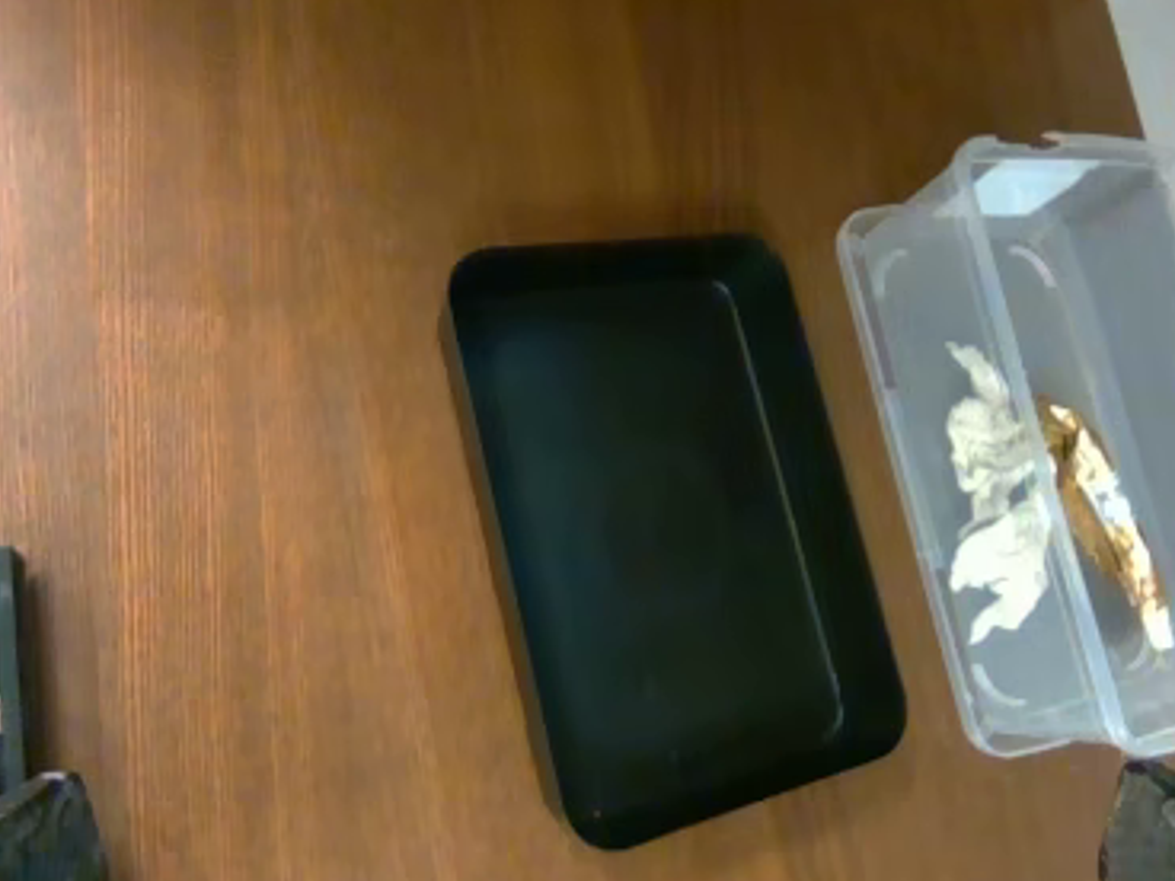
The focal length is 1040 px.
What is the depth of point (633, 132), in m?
0.57
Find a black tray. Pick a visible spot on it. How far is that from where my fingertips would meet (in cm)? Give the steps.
Where the fingertips would meet: at (604, 823), depth ≈ 9.5 cm
Black tray: at (684, 572), depth ≈ 52.3 cm
Forward = object depth - fingertip depth = 52.3 - 9.5 = 42.8 cm
Right of the fingertips ≈ 3.6 cm
Down from the fingertips ≈ 2.5 cm
Distance = √(forward² + right² + down²) = √(42.8² + 3.6² + 2.5²) = 43.0 cm
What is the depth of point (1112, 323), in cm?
66.0
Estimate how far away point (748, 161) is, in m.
0.60
